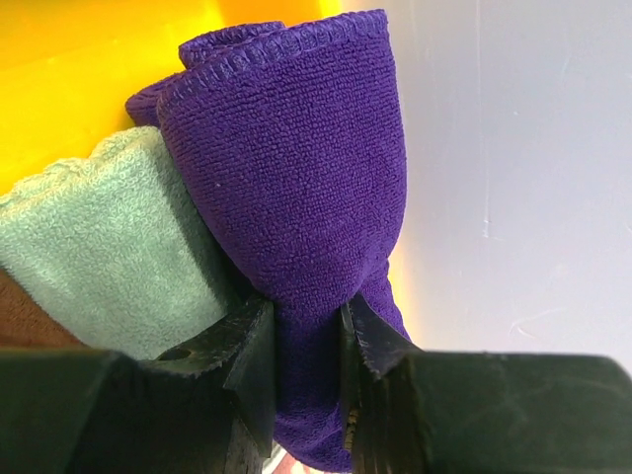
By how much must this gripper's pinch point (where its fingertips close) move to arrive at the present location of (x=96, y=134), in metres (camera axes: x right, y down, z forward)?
(-0.084, -0.058, 0.002)

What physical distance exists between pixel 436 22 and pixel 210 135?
169 mm

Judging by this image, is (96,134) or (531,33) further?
(531,33)

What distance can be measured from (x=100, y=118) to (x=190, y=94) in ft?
0.273

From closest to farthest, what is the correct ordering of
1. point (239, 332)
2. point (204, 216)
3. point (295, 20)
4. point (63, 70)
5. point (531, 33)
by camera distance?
point (239, 332)
point (204, 216)
point (63, 70)
point (295, 20)
point (531, 33)

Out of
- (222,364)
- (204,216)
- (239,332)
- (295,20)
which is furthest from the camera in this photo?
(295,20)

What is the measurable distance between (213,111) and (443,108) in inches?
6.93

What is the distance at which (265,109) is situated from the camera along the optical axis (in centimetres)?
9.3

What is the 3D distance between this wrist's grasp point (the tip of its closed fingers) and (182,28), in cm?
12.6

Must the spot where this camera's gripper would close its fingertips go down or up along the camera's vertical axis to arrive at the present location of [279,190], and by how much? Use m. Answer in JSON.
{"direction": "up", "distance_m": 0.030}

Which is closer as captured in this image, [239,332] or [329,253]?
[239,332]

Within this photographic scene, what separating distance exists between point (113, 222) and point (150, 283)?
2.2 cm

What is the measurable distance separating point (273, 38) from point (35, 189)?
9.2 cm

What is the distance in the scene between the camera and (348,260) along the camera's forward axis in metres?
0.115

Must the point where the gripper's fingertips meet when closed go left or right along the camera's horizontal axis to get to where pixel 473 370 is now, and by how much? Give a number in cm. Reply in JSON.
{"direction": "right", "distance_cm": 1.8}

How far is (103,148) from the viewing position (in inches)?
5.01

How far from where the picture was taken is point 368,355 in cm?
7.4

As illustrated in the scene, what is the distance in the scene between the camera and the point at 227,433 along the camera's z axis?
68 millimetres

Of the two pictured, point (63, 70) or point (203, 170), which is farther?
point (63, 70)

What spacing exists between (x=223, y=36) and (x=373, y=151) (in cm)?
5.5

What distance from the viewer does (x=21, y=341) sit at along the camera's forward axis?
11.2cm

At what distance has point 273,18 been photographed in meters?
0.173

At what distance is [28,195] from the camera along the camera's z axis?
0.122m

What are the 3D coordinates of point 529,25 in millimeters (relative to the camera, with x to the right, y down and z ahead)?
(102, -104, 191)

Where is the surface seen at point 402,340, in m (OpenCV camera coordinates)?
(0.017, 0.023, 0.085)

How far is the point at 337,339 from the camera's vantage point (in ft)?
0.397

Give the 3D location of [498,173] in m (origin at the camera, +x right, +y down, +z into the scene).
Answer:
(0.107, -0.038, 0.236)
